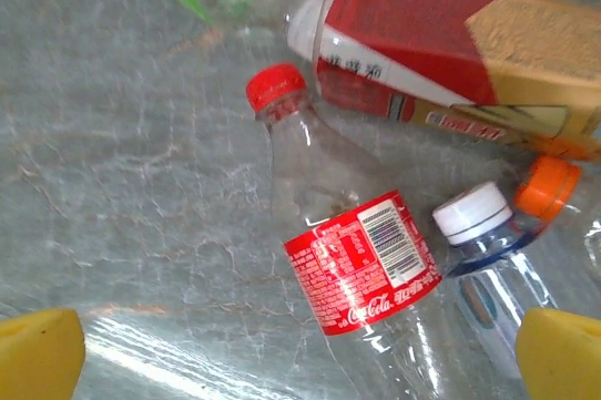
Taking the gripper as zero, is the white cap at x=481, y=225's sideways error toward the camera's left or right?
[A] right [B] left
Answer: [A] right
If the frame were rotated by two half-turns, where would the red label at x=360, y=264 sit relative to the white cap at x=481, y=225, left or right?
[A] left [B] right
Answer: [A] left
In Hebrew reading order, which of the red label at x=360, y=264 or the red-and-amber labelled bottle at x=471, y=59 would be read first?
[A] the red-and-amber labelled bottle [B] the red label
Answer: [A] the red-and-amber labelled bottle
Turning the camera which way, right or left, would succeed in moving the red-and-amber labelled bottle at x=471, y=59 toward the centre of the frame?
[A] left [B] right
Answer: [B] right
